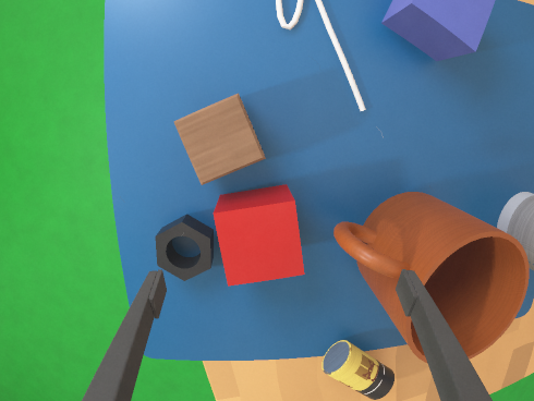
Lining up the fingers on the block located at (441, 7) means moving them 4.0 in to the right and 4.5 in up.
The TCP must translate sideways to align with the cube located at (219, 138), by 1.3 in to the left.
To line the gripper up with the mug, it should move 5.6 in to the right and 2.9 in down.
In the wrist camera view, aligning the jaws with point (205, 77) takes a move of 1.9 in to the left and 2.2 in up.
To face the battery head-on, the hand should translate 2.7 in to the right and 5.8 in down.
